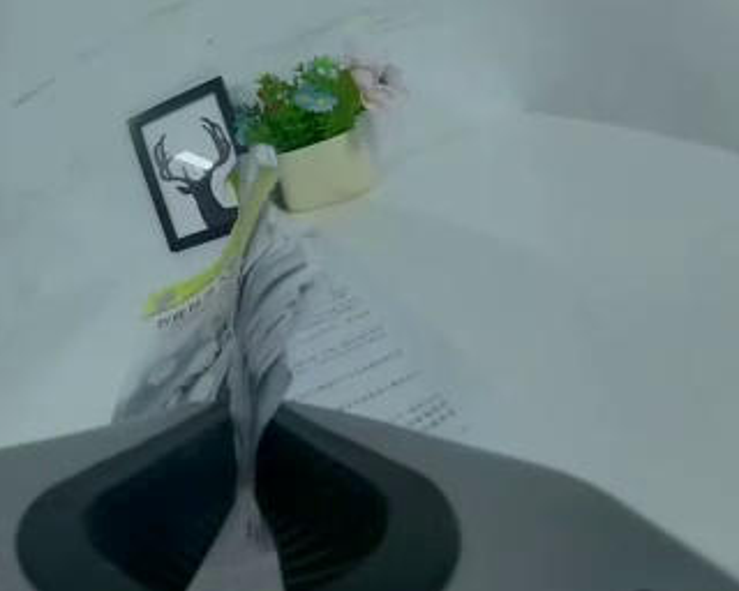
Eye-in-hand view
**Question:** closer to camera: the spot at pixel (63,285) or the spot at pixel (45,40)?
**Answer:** The spot at pixel (45,40) is the nearer one.

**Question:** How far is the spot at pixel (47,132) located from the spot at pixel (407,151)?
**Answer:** I'd say 21.7 in.

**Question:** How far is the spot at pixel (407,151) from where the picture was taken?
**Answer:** 19.2 in.

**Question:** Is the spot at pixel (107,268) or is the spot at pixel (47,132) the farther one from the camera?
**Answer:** Looks like the spot at pixel (107,268).

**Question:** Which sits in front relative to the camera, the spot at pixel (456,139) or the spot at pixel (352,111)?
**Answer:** It looks like the spot at pixel (352,111) is nearer.

